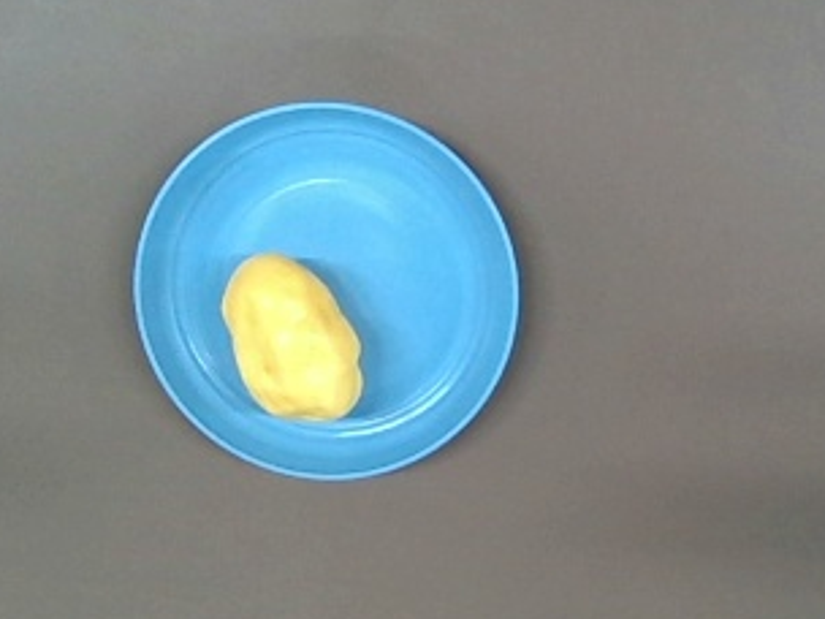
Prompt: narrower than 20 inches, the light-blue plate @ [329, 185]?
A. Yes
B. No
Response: A

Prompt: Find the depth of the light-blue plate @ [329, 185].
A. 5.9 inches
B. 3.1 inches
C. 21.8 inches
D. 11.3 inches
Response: C

